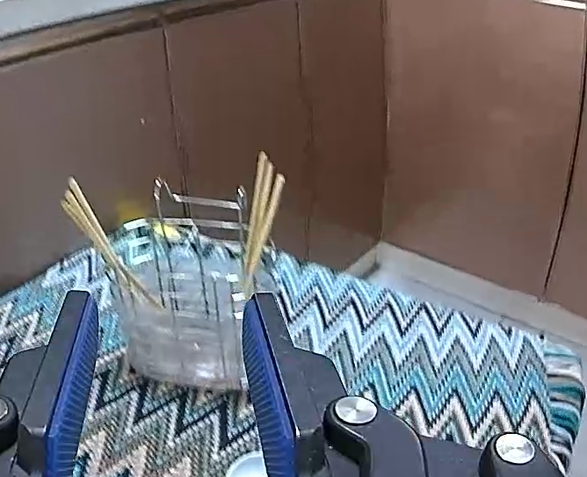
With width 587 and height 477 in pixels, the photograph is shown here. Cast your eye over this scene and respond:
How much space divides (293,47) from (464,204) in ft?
1.821

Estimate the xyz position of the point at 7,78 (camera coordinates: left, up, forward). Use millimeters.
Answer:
(313, 175, 520)

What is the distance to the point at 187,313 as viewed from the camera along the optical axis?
43.5 centimetres

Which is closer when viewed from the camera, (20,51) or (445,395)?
(445,395)

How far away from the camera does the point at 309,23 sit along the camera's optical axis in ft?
2.984

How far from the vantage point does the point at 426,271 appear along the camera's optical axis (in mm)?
1347

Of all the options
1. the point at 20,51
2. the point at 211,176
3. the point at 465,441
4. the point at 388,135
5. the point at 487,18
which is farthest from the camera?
the point at 388,135

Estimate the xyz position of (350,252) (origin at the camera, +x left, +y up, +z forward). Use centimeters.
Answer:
(-13.6, -3.5, 129.6)

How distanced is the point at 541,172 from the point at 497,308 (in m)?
0.359

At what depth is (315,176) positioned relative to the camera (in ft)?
3.512

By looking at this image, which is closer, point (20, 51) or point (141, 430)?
point (141, 430)

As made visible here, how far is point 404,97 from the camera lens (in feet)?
3.863

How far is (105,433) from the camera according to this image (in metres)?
0.429

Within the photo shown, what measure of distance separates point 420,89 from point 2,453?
1.174 metres

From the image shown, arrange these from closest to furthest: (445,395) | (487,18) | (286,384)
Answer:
1. (286,384)
2. (445,395)
3. (487,18)

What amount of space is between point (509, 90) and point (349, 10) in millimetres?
362

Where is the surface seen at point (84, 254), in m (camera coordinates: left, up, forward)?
(0.270, -0.024, 0.670)

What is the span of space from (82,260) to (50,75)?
0.788 ft

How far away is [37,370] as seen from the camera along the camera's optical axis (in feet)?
0.281

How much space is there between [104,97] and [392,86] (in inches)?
29.00

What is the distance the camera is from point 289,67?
0.903m

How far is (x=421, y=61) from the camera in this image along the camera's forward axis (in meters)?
1.108

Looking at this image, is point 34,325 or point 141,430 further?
point 34,325
